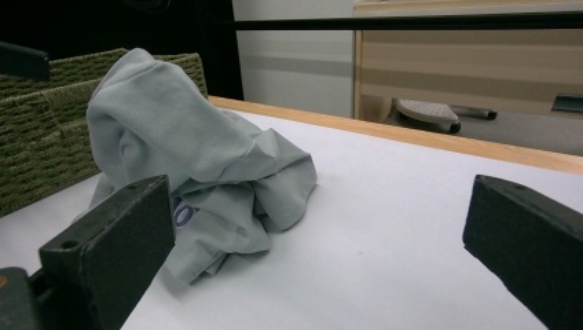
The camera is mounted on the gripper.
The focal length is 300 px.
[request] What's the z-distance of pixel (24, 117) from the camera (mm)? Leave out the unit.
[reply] 336
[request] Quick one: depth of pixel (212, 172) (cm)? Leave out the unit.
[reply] 21.7
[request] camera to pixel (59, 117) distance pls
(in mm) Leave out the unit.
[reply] 363
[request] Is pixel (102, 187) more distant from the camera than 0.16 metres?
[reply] yes
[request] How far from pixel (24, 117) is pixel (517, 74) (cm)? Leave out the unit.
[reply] 147.0
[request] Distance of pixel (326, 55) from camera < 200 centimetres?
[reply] yes
